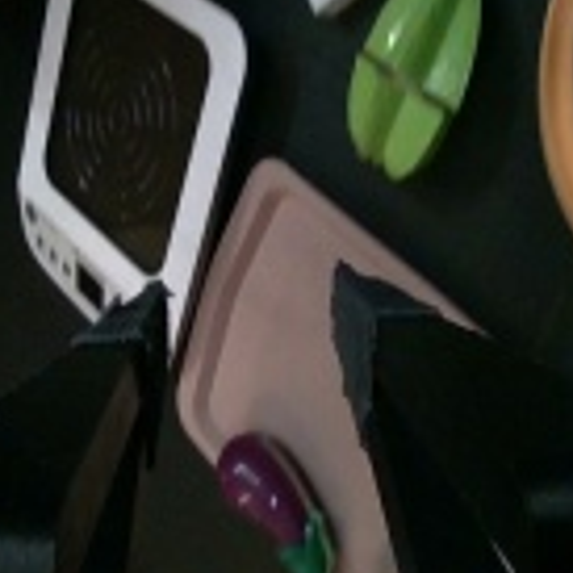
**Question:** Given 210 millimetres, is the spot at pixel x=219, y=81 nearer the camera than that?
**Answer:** no

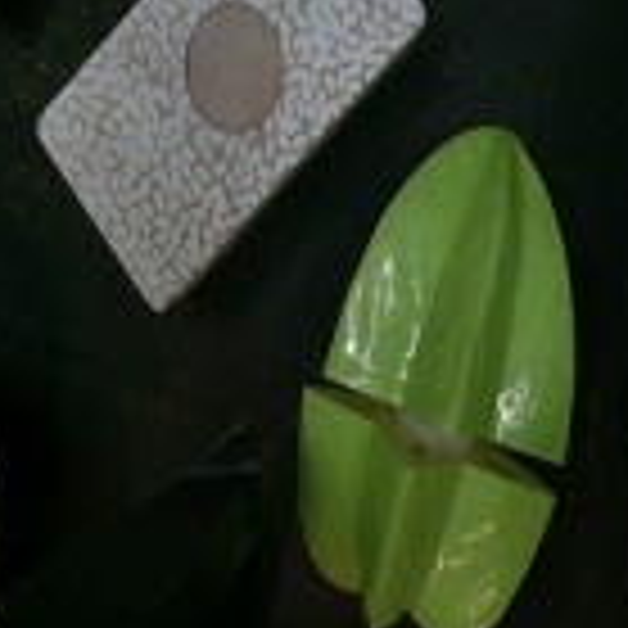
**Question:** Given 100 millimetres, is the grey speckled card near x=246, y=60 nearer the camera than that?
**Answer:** no

